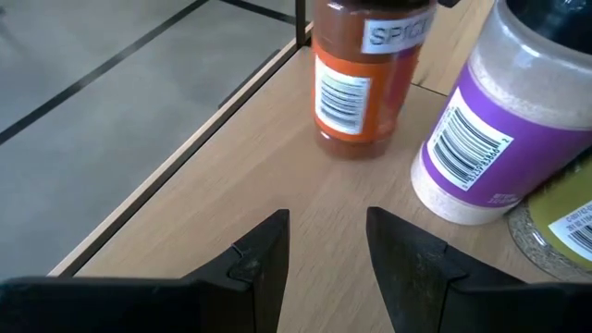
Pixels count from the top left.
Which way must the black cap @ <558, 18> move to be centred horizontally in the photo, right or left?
left
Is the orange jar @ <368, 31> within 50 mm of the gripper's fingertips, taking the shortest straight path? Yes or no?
no
